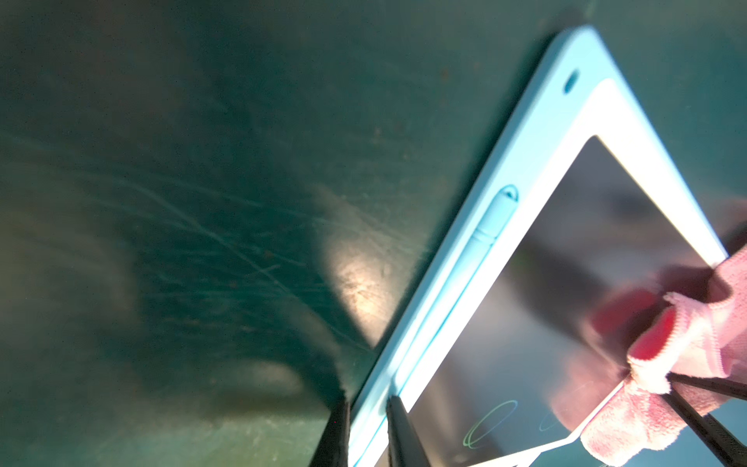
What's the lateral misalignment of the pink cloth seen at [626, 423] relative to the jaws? The left/right displacement of the pink cloth relative to the tool tip is 219 millimetres right.
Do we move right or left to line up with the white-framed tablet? With respect to the fingers, the white-framed tablet is located on the right.
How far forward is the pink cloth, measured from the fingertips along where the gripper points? Looking down the gripper's axis, the fingertips are behind the pink cloth by 67 millimetres.
